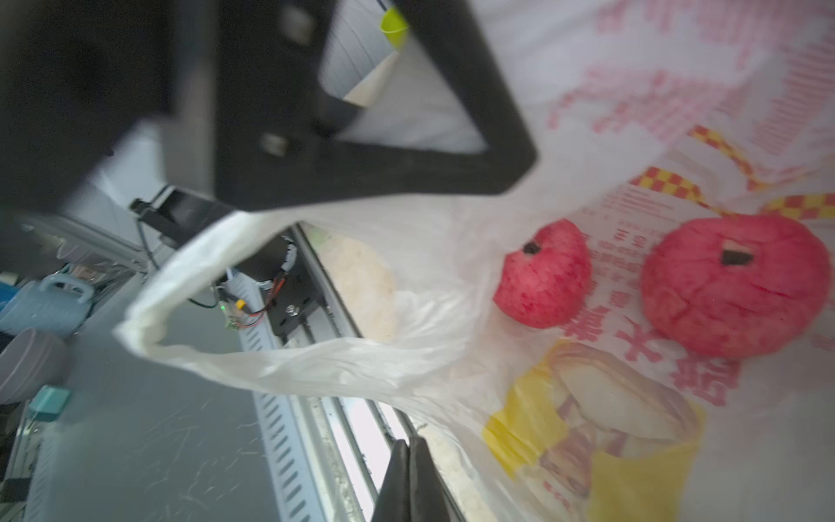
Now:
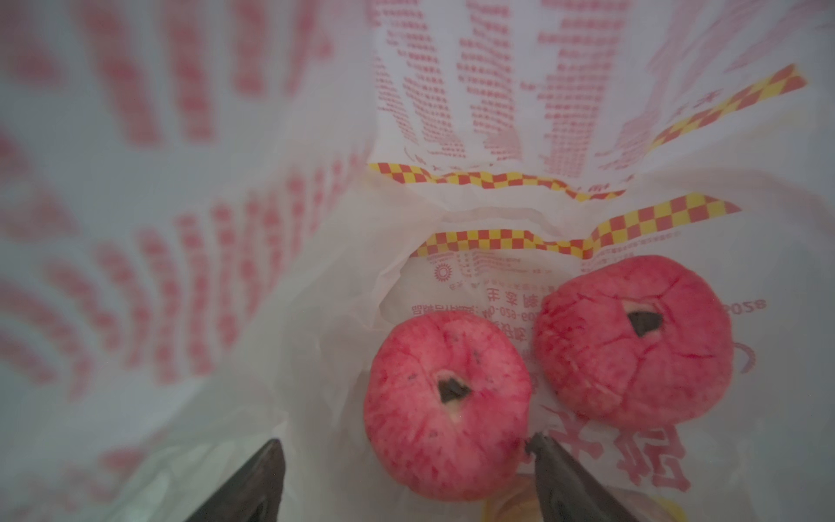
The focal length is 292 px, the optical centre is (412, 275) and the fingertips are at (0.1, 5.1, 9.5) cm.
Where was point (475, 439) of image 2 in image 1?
[534, 268]
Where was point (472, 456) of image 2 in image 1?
[530, 275]
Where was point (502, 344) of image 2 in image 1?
[568, 229]
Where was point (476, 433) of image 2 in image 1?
[535, 266]
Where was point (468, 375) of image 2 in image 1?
[541, 240]
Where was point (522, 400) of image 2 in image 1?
[568, 256]
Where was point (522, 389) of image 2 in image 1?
[571, 252]
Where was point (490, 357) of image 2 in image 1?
[557, 232]
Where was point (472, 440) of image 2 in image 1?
[532, 268]
